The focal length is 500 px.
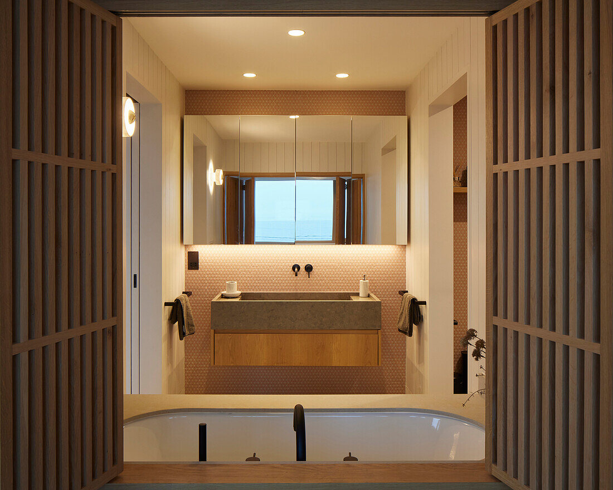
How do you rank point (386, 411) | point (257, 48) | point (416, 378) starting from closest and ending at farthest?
point (386, 411), point (257, 48), point (416, 378)

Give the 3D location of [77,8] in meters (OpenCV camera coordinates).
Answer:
(-0.64, -0.66, 1.41)

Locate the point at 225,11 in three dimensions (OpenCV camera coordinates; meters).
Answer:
(-0.25, -0.72, 1.55)

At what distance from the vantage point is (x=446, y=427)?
1.92m

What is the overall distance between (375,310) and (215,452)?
1977mm

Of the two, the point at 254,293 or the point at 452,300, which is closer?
the point at 452,300

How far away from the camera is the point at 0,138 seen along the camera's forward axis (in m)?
1.19

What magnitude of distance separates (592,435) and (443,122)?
2.49 metres

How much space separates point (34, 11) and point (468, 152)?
2009 millimetres

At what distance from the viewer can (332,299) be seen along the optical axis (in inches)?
164

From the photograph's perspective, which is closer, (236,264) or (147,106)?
(147,106)

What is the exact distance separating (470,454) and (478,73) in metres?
1.70

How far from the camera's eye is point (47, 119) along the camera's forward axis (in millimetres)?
1314

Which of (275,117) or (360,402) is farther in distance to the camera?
(275,117)

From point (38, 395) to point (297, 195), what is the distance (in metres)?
2.93

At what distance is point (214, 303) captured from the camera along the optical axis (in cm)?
372

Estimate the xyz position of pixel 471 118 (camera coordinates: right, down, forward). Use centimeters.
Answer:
(83, -63, 252)

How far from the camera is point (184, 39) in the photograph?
297cm

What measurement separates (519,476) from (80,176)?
151cm

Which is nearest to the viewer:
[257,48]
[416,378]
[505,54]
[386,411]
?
[505,54]

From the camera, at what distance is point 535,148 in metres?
1.39

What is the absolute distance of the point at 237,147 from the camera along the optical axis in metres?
4.00

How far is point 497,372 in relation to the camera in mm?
1512
